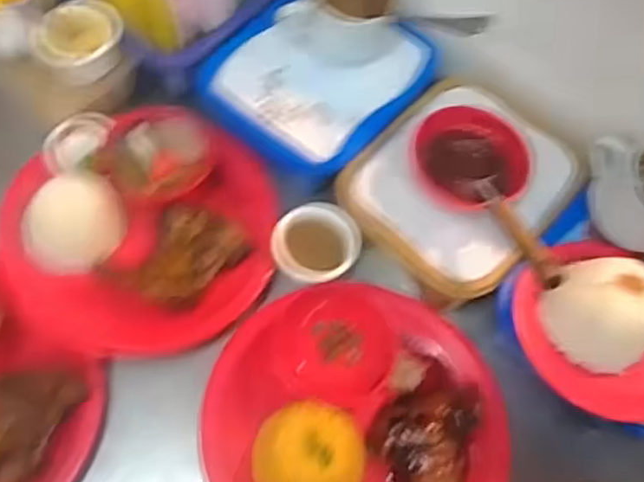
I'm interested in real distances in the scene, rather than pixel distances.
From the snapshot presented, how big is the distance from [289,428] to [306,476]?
0.037 metres

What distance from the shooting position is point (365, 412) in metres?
0.563

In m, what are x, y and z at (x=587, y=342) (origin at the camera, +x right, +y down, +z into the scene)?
(0.202, 0.078, 0.526)

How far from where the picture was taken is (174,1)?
2.103 feet

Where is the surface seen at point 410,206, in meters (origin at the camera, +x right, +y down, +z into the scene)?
(0.077, -0.032, 0.607)

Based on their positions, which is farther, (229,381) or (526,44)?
(526,44)

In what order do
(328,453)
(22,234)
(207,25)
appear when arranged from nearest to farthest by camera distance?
(328,453), (22,234), (207,25)

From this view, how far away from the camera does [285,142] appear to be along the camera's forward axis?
593 millimetres

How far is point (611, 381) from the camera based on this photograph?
1.739 ft

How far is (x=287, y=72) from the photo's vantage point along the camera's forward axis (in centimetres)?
63.3

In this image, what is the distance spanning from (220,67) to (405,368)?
0.322 meters

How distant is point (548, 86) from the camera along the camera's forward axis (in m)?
0.609

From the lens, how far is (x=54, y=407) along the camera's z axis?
0.517m

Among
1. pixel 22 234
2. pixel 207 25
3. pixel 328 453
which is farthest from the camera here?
pixel 207 25

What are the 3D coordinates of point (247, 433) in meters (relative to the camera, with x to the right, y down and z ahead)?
(-0.062, 0.155, 0.533)

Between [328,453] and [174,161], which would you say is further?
[174,161]

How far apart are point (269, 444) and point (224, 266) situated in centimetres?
16.5

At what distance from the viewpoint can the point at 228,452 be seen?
527mm

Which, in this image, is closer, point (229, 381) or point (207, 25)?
point (229, 381)

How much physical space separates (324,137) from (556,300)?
23.6 centimetres

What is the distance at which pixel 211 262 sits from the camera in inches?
23.11

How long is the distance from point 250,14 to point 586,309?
1.322 ft

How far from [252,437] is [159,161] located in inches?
10.23
